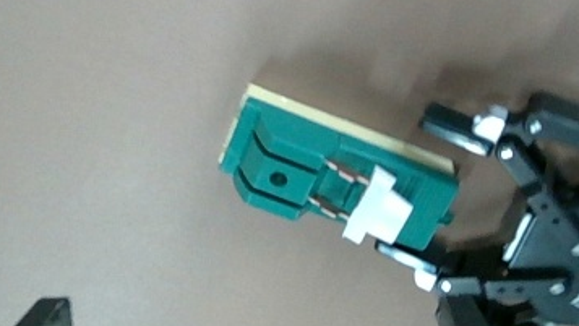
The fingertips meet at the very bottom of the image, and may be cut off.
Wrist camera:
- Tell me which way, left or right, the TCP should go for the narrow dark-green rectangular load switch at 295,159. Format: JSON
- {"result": "right"}
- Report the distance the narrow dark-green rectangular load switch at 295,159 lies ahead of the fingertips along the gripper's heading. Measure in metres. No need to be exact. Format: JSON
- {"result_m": 0.13}
